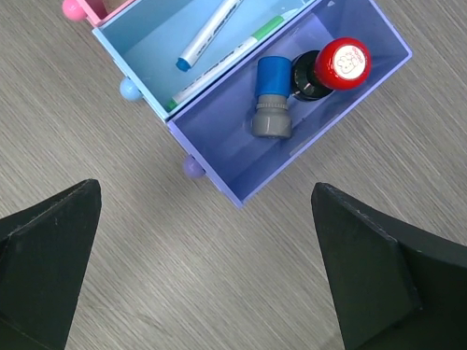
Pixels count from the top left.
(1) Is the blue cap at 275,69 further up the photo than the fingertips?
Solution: yes
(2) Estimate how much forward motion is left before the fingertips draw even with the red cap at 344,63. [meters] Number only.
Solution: 0.118
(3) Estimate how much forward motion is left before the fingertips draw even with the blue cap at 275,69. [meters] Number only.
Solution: 0.150
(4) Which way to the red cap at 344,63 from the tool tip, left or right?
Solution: right
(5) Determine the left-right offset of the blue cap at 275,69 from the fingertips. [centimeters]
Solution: right by 5.3
